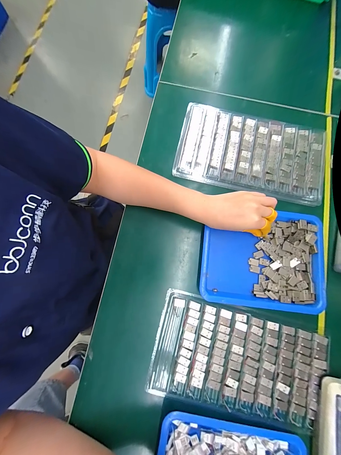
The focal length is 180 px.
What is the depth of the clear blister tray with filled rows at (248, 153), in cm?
36.8
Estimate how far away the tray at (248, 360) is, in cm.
30.5
